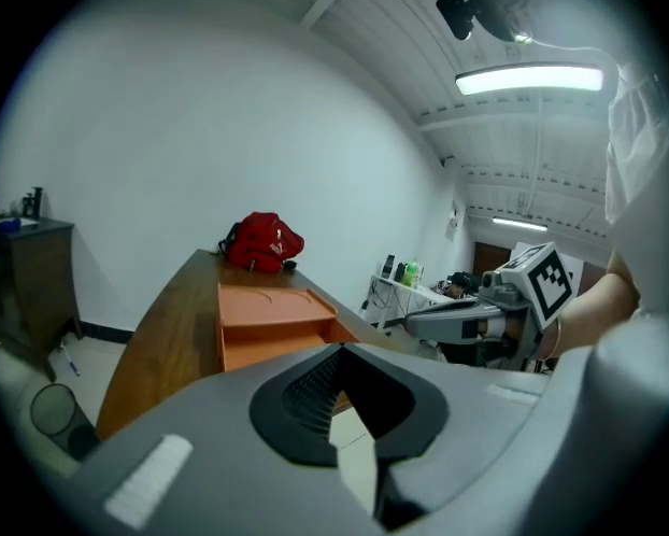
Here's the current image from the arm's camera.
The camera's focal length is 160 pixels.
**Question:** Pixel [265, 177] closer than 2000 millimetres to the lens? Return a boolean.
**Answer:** True

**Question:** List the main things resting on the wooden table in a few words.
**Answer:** A red bag and an open orange box

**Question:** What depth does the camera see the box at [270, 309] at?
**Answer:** 314 millimetres.

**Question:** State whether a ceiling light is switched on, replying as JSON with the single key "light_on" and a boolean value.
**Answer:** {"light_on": true}

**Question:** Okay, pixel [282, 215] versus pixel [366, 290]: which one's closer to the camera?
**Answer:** Pixel [282, 215].

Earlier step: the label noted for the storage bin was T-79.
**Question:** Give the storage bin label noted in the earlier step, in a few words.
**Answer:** T-79

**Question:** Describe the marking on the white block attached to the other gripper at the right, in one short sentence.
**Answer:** It has a black-and-white square marker pattern, like a fiducial tag.

